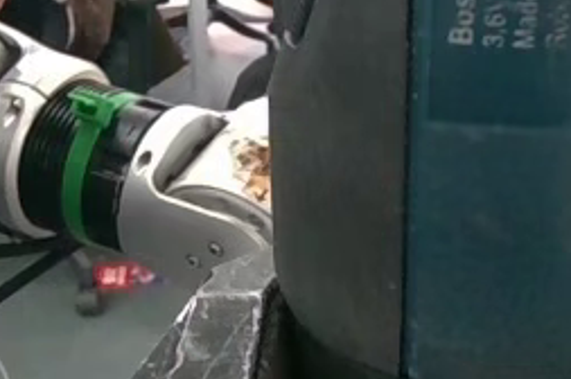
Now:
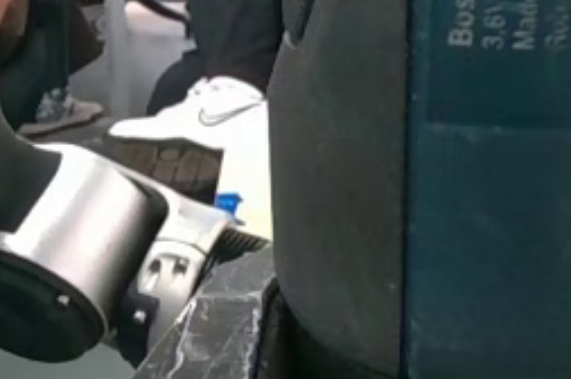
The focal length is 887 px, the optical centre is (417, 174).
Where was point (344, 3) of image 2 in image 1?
on the gripper
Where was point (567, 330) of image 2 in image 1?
on the gripper
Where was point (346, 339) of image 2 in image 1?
on the gripper
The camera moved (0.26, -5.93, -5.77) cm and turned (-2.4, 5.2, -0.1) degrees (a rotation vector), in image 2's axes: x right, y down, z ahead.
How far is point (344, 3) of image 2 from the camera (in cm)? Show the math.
Match in image 1: it moves with the camera, so can't triangulate
Depth by eye: about 6.2 cm
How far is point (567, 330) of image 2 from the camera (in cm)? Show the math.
Match in image 1: it moves with the camera, so can't triangulate
Depth by eye: about 6.6 cm
